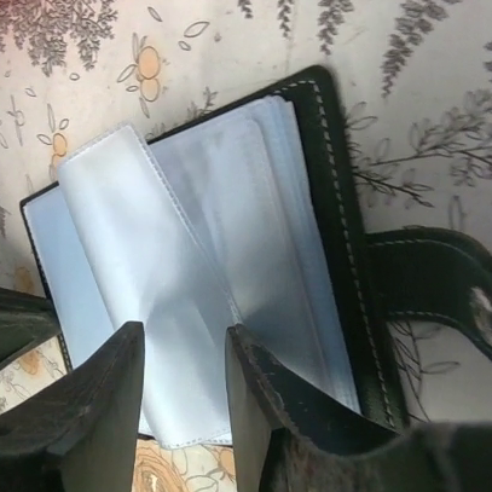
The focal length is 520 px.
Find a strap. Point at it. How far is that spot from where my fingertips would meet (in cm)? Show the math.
Where the fingertips would meet: at (184, 334), depth ≈ 14.9 cm
Strap: at (444, 284), depth ≈ 11.4 cm
Forward = object depth - fingertip depth = 11.4 - 14.9 = -3.5 cm
Right of the fingertips ≈ 5.7 cm
Down from the fingertips ≈ -1.5 cm
Total distance = √(forward² + right² + down²) = √((-3.5)² + 5.7² + (-1.5)²) = 6.9 cm
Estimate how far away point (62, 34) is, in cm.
19.0
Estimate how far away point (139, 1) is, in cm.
15.9
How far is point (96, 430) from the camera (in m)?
0.07
